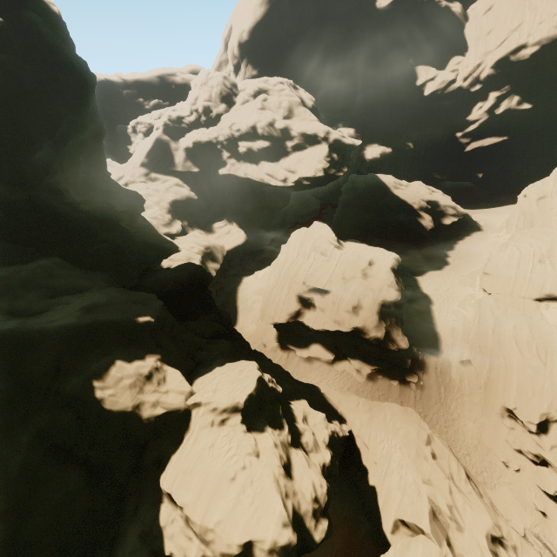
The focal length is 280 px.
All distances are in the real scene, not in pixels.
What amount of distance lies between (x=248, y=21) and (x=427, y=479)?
103 metres

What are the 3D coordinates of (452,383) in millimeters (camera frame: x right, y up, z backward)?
(16389, -9849, -26156)

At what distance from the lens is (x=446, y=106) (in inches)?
2601

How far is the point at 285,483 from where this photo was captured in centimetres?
1209

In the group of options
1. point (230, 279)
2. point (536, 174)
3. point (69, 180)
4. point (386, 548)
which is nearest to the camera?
point (386, 548)

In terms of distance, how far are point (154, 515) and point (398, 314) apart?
25.6m

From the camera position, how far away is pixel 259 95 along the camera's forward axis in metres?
47.5

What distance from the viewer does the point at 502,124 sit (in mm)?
59438

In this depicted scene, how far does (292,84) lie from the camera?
50.5m

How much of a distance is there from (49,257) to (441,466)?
30806 mm

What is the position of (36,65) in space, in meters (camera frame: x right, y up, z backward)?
(-18.77, 16.48, -21.56)

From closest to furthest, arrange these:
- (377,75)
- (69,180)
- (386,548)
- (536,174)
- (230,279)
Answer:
(386,548) → (69,180) → (230,279) → (536,174) → (377,75)

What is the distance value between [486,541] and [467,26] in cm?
8852

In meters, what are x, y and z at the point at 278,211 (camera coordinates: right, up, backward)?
(-0.08, 12.96, -53.50)

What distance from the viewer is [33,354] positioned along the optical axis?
13898mm

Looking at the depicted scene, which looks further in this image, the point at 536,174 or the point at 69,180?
the point at 536,174

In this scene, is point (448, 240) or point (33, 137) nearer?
point (33, 137)

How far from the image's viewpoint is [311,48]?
75375mm

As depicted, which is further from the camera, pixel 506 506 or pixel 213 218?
pixel 213 218

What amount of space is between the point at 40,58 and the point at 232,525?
33784mm

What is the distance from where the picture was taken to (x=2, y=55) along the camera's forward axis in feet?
64.2

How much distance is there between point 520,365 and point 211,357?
78.9 ft

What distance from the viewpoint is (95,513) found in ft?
41.1
